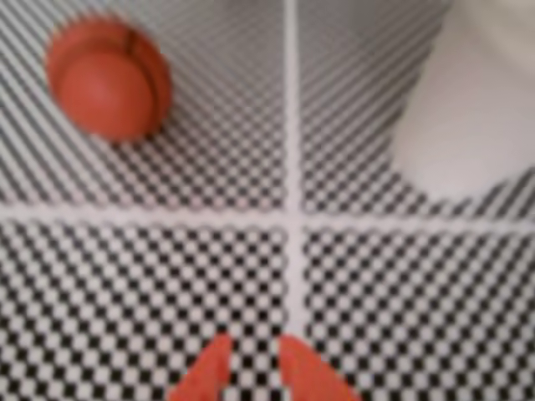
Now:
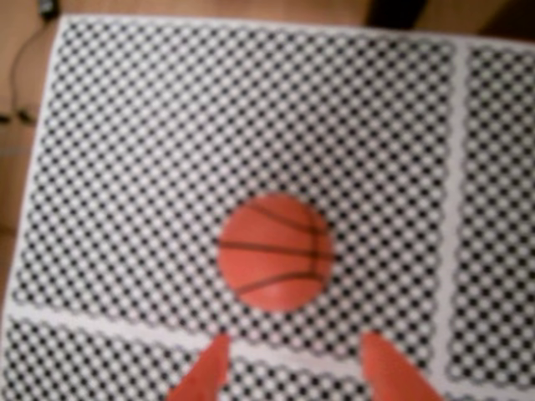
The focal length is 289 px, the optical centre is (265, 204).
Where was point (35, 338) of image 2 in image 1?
out of view
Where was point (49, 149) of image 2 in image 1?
out of view
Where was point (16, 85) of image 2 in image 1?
out of view
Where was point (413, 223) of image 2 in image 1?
[252, 86]
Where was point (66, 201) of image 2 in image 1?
out of view
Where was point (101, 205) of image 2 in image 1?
out of view
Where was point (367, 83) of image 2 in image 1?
out of view
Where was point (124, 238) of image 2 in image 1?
out of view
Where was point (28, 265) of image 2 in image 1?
out of view
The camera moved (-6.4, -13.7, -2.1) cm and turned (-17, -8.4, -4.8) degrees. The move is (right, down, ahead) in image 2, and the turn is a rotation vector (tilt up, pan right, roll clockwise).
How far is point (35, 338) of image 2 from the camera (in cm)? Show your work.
In image 1: out of view, so can't triangulate
Depth by eye ≈ 18.8 cm
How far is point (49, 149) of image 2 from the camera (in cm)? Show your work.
In image 1: out of view, so can't triangulate
Depth by eye ≈ 19.6 cm
